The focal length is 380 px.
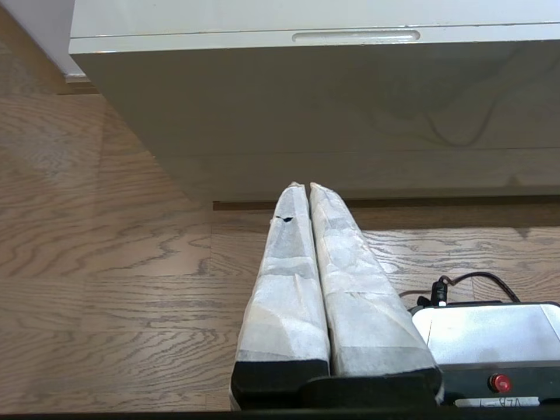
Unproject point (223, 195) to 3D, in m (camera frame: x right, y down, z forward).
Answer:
(-0.128, -0.031, 0.840)

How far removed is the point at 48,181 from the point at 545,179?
1158mm

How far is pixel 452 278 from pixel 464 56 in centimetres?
64.9

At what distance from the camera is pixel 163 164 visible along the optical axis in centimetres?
64.5

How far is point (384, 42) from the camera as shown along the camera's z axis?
0.371m

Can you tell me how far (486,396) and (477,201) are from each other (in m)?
0.504

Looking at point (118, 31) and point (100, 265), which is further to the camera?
point (100, 265)

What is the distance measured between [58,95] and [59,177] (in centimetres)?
24.8

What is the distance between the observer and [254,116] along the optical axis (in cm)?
49.8

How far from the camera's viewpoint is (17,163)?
998mm

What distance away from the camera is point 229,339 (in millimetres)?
870

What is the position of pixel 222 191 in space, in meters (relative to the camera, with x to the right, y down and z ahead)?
(-0.125, -0.039, 0.802)

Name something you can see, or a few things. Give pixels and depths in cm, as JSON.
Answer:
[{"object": "slim notch", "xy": [355, 36], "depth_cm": 37.5}]

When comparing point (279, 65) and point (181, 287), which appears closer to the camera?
point (279, 65)

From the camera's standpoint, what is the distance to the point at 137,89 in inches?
16.91

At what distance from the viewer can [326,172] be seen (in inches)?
27.50

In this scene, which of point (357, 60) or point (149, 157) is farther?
point (149, 157)

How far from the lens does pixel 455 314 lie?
0.644 m
